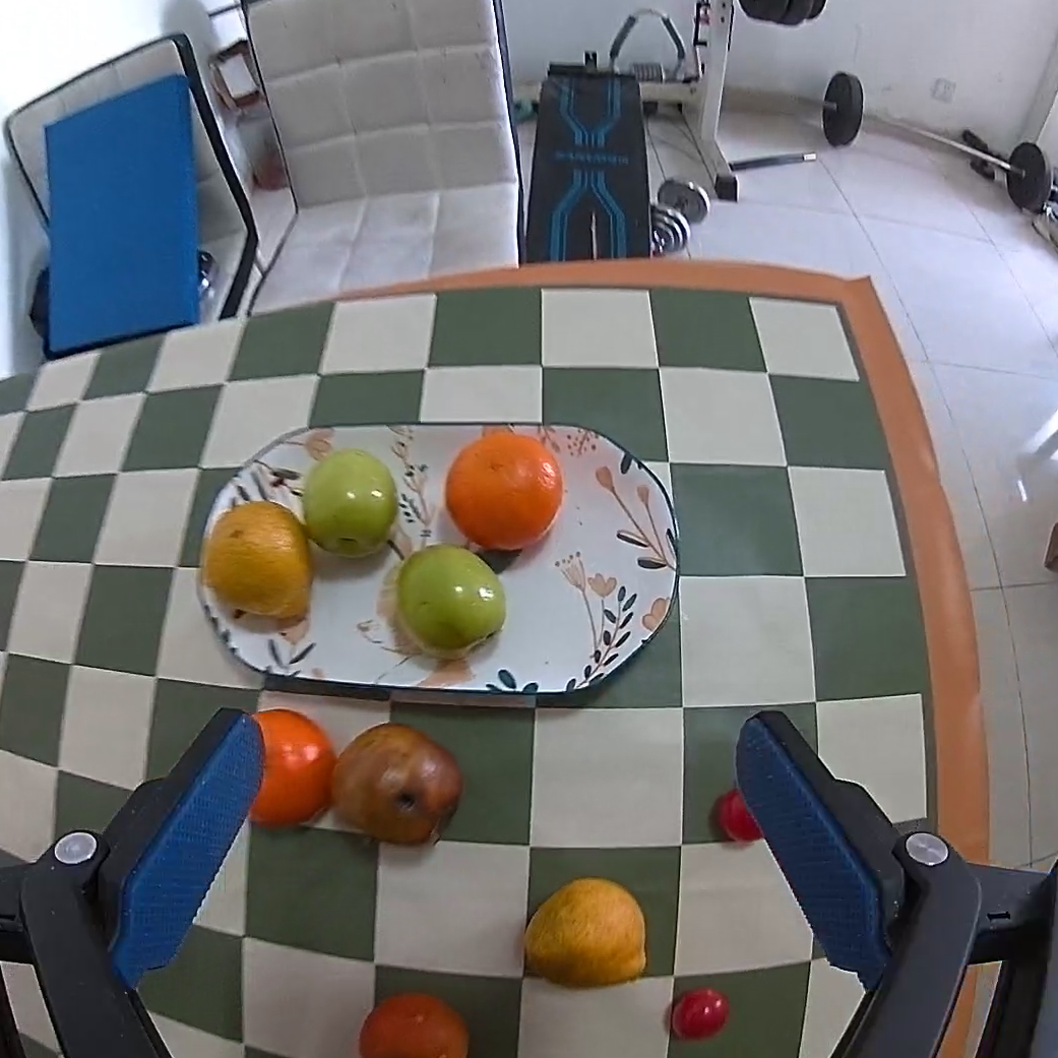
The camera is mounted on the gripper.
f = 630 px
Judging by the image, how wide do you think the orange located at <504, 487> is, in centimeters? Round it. 6
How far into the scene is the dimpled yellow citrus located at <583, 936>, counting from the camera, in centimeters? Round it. 24
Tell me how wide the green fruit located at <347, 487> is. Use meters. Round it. 0.05
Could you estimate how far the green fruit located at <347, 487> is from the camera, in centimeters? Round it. 33
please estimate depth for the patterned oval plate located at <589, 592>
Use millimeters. 344
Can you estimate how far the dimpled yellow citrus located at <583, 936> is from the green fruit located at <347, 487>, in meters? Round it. 0.25
